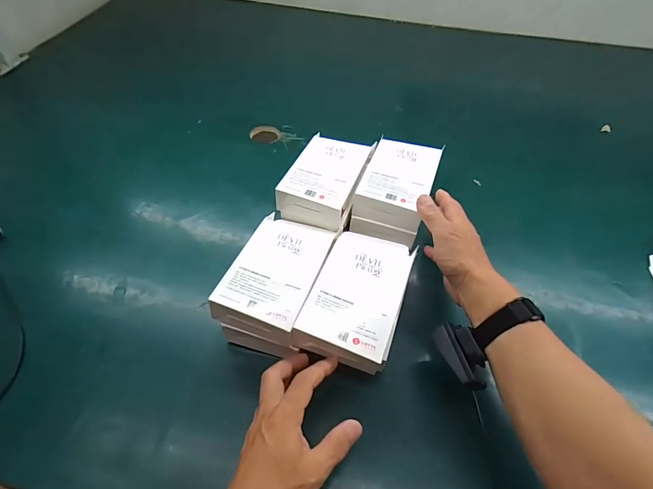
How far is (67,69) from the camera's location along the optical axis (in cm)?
92.1

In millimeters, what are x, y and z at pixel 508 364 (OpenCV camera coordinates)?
(168, 111, 352)

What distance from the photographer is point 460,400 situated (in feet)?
1.376

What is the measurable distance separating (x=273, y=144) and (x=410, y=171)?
0.296 meters

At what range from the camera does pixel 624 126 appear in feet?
2.357

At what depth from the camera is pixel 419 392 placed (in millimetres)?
430

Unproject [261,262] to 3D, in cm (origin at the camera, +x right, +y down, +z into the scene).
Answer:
(-7.6, 2.0, 44.3)

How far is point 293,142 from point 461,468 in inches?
22.65

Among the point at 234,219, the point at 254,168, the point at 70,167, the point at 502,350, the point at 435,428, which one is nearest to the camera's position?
the point at 502,350

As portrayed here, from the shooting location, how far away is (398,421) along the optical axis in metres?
0.418

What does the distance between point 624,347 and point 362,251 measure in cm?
34.0

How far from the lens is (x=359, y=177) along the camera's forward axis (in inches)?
21.04

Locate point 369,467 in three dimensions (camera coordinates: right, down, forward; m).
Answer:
(0.044, 0.228, 0.389)

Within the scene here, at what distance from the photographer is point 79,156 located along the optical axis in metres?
0.907

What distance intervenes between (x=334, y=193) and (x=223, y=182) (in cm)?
23.8

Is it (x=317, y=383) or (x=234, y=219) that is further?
(x=234, y=219)

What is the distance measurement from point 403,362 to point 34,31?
1.119 metres

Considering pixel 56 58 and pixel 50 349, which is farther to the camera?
pixel 56 58

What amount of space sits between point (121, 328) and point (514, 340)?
463 millimetres

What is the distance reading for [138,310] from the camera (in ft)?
1.657

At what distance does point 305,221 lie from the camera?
53.0cm

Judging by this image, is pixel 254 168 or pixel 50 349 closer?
pixel 50 349

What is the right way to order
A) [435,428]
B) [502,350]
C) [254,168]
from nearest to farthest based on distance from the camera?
[502,350] < [435,428] < [254,168]
